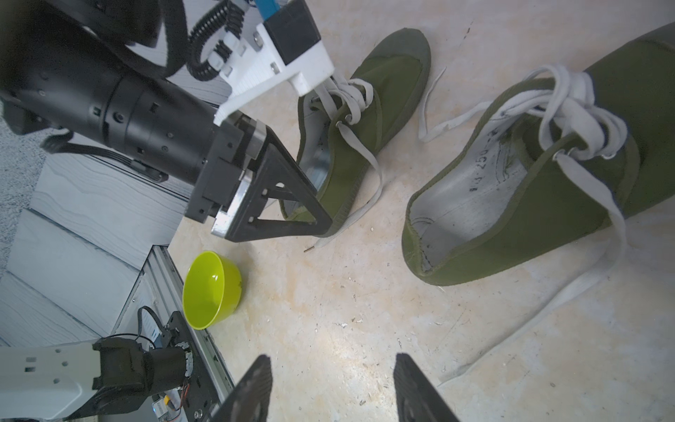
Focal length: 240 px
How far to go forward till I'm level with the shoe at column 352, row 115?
8.1 in.

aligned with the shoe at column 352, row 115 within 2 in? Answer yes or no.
No

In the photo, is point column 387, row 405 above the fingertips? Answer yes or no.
No.

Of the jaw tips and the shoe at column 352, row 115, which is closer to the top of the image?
The shoe at column 352, row 115.

